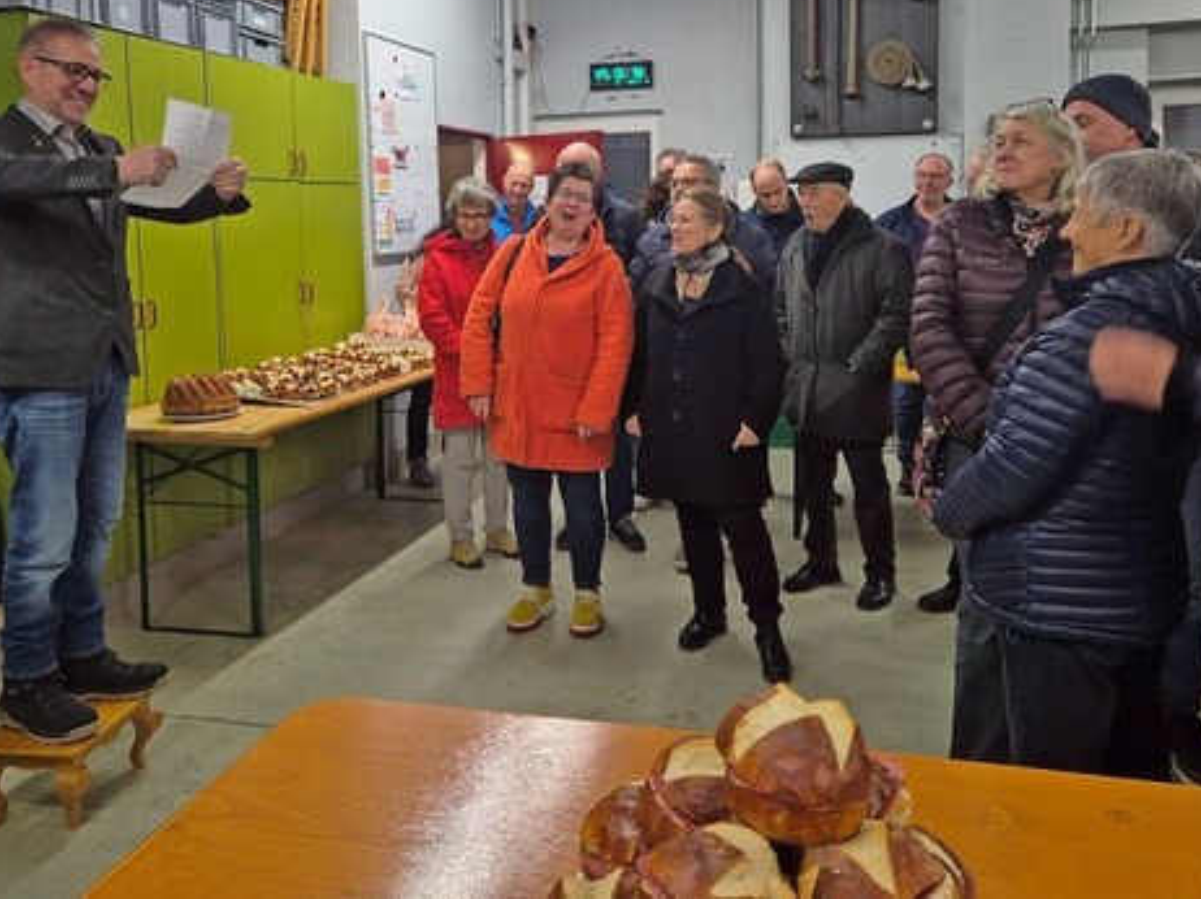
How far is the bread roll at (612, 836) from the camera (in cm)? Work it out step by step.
Opposite edges: (643, 783), (590, 878)
Real size ≈ 7.7 cm
Apparent size = sqrt((643 - 590)^2 + (878 - 783)^2) = 109 px
Focal length ≈ 1120 px
Distance from the camera = focal length * real size / apparent size = 1120 * 7.7 / 109 = 79.1 cm
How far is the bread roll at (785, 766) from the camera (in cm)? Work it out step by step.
Opposite edges: (788, 686), (788, 845)
Real size ≈ 9.8 cm
Apparent size = 845 - 686 = 159 px
Distance from the camera = focal length * real size / apparent size = 1120 * 9.8 / 159 = 69.0 cm
